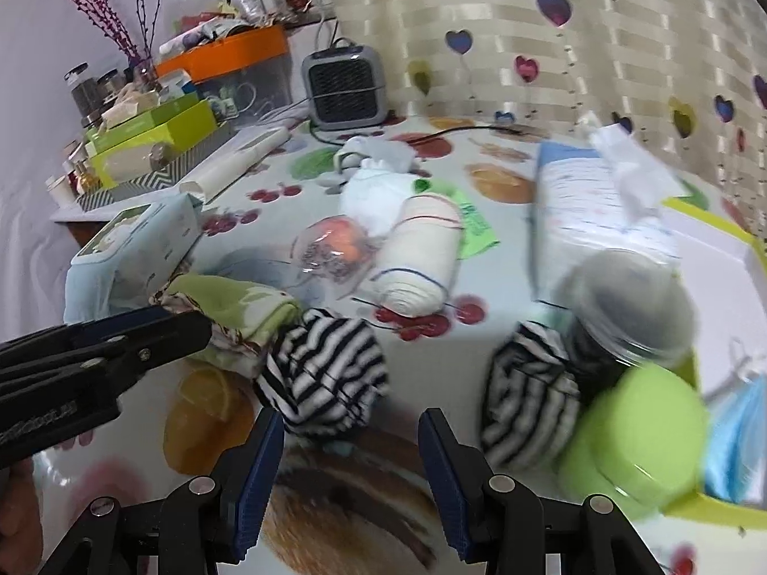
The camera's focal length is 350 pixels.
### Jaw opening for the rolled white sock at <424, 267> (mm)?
That'd be about 47 mm.

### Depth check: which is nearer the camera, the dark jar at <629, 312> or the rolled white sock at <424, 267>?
The dark jar is in front.

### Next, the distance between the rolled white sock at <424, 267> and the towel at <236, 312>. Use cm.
Roughly 10.8 cm in a straight line.

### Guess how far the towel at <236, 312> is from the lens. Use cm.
I'd estimate 19.4 cm.

